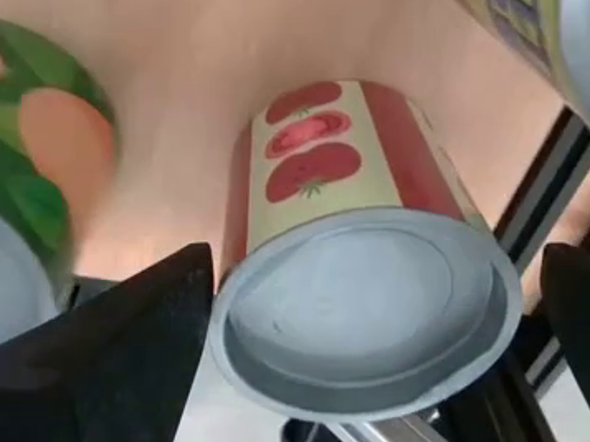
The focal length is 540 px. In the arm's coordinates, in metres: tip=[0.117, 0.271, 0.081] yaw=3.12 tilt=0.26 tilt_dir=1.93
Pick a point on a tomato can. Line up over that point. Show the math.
Tomato can: at (364, 290)
Spot straight below the gripper: (386, 262)
Offset right in the picture ≈ -0.005 m
Offset up in the picture ≈ -0.007 m
Picture right, in the arm's axes = (cos(yaw), sin(yaw)) = (cos(3.12), sin(3.12)) = (-1.000, 0.022)
Picture up, in the arm's axes = (-sin(yaw), cos(yaw)) = (-0.022, -1.000)
Move = offset right × picture right + offset up × picture up = -0.005 × (-1.000, 0.022) + (-0.007) × (-0.022, -1.000) = (0.005, 0.007) m
New position = tip + move = (0.117, 0.271) + (0.005, 0.007) = (0.122, 0.278) m
Length of the move = √(0.005² + 0.007²) = 0.009 m
Lined up before moving (within 0.02 m)? 0.009 < 0.02, so yes
